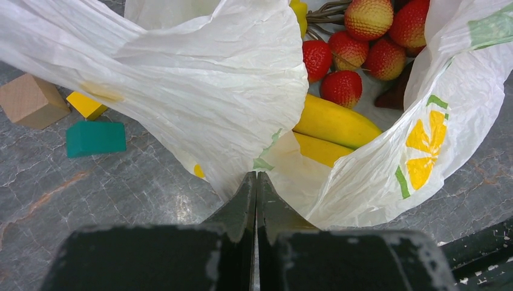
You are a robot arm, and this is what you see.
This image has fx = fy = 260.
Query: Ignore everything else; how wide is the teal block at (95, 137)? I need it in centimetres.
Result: 2.7 cm
